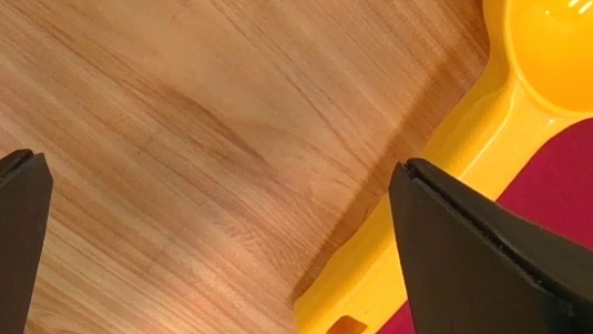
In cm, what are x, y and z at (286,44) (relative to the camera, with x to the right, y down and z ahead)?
(-0.4, -4.1, 23.6)

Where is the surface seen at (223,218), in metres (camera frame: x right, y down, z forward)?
(-0.026, 0.017, 0.250)

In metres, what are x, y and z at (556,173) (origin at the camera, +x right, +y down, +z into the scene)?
(0.095, 0.002, 0.276)

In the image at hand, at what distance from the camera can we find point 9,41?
0.213 meters

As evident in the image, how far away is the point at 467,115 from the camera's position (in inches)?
8.96

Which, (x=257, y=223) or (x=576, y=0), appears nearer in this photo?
(x=576, y=0)

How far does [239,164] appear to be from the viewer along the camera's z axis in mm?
245

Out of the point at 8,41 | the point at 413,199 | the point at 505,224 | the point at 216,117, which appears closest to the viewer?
the point at 505,224

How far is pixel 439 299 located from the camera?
0.122 metres

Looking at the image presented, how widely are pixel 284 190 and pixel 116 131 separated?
0.062 m

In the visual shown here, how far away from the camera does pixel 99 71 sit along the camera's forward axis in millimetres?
223

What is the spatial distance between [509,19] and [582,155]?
0.088m

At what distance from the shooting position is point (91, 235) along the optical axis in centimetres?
24.0

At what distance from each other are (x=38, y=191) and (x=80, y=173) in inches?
3.62

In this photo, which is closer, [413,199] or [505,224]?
[505,224]

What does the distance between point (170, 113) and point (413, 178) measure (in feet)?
0.390

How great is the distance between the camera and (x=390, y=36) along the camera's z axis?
24.4 centimetres

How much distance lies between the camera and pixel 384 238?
23.6cm

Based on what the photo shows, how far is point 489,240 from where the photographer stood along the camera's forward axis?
10.1 centimetres

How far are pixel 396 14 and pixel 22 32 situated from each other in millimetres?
123

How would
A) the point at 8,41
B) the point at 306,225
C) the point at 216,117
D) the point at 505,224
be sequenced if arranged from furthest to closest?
the point at 306,225
the point at 216,117
the point at 8,41
the point at 505,224

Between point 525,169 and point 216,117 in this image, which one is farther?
point 525,169

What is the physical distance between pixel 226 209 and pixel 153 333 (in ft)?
0.173
